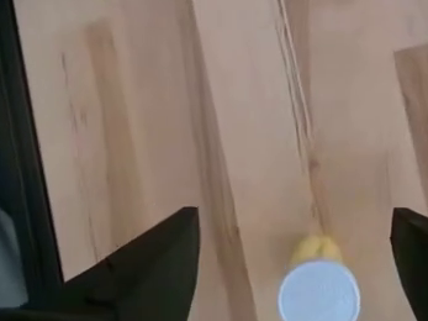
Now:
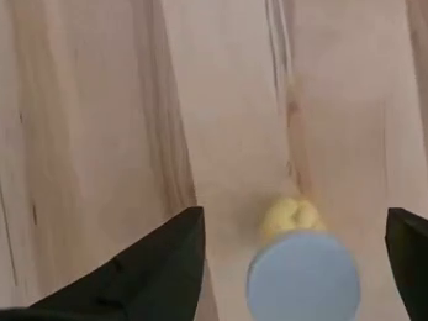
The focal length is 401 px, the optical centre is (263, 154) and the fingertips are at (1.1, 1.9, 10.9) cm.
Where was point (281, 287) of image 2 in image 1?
[304, 298]
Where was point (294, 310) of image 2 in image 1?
[314, 315]
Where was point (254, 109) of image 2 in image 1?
[283, 166]
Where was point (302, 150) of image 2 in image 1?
[323, 196]
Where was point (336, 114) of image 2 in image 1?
[348, 167]
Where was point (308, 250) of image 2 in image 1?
[321, 270]
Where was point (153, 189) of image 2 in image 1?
[208, 233]
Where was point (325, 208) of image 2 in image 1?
[342, 243]
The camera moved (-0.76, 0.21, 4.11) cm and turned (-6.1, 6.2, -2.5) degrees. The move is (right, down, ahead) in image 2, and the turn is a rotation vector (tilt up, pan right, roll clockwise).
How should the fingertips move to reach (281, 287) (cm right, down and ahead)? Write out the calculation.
Match in image 1: (304, 298)
Lens distortion: small
Without the rotation = (304, 298) rotated by (6.1, -6.2, 2.5) degrees = (255, 252)
Parallax in y = 252 - 287 = -35 px
Pixels from centre = 252 - 154 = 98 px
Depth = (focal length * move down - pixels from centre * move ahead) / parallax = (401 * 0.21 - 98 * 4.11) / (-35) = (84.21 - 402.78) / (-35) = -318.57 / (-35) = 9.1 cm
Right of the camera = (x - centre x) * depth / focal length = (281 - 263) * 9.1 / 401 = 0.4 cm
Down from the camera = (y - centre y) * depth / focal length = (287 - 154) * 9.1 / 401 = 3.0 cm
From the fingertips = (right, down, depth) - fingertips = (0.4, 3.0, 9.1) - (1.1, 1.9, 10.9) = (-0.7, 1.1, -1.8) cm
Between the fingers? yes
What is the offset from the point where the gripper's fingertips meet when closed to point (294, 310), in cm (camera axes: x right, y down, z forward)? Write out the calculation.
Match in image 1: (314, 315)
Lens distortion: small
Without the rotation = (314, 315) rotated by (6.1, -6.2, 2.5) degrees = (263, 267)
Parallax in y = 267 - 310 = -43 px
Pixels from centre = 267 - 154 = 113 px
Depth = (focal length * move down - pixels from centre * move ahead) / parallax = (401 * 0.21 - 113 * 4.11) / (-43) = (84.21 - 464.43) / (-43) = -380.22 / (-43) = 8.8 cm
Right of the camera = (x - centre x) * depth / focal length = (294 - 263) * 8.8 / 401 = 0.7 cm
Down from the camera = (y - centre y) * depth / focal length = (310 - 154) * 8.8 / 401 = 3.4 cm
From the fingertips = (right, down, depth) - fingertips = (0.7, 3.4, 8.8) - (1.1, 1.9, 10.9) = (-0.4, 1.5, -2.1) cm
Between the fingers? maybe
